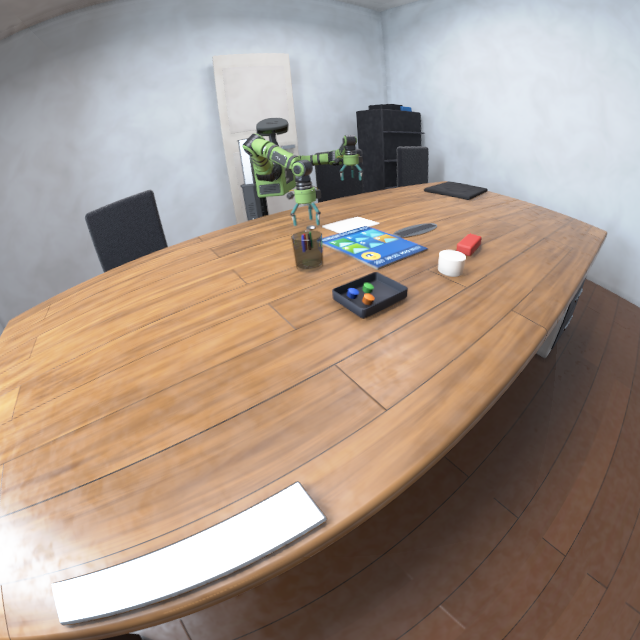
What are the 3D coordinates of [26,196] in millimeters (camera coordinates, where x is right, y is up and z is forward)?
(-2636, 1109, 1627)

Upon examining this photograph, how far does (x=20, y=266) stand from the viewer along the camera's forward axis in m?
1.833

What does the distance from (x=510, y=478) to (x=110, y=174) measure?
138.50 inches

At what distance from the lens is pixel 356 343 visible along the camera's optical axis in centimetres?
59.7

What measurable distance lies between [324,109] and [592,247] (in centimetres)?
312.6

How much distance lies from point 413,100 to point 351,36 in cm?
115.8

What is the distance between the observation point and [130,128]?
1970 millimetres

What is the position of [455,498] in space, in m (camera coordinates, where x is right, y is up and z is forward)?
(0.515, -0.678, 0.929)

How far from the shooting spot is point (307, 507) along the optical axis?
32.6 cm

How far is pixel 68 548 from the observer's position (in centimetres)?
24.3

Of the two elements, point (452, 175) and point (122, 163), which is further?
point (452, 175)

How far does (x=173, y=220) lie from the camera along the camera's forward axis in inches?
104.26

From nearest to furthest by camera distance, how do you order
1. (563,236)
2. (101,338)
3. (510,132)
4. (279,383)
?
(279,383)
(101,338)
(563,236)
(510,132)

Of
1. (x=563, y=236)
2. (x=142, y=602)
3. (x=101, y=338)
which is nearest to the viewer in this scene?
(x=142, y=602)

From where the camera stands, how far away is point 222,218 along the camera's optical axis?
2942 millimetres

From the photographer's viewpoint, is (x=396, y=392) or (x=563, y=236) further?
(x=563, y=236)

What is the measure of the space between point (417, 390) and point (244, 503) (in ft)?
1.065

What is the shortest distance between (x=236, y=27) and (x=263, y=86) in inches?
30.96

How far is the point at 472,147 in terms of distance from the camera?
2697 millimetres

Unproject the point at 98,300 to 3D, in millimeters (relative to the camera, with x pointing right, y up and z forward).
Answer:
(-796, 70, 883)

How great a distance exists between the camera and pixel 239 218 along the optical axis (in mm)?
2924

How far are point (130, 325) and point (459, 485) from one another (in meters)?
1.265

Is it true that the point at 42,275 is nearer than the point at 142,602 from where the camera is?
No
